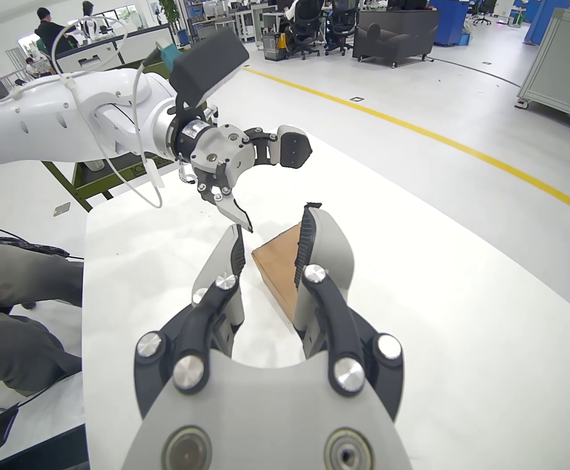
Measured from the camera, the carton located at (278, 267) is 0.25 meters away.
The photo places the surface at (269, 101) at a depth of 2.51 meters.
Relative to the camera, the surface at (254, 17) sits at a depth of 4.20 meters.
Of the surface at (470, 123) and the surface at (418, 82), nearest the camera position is the surface at (470, 123).
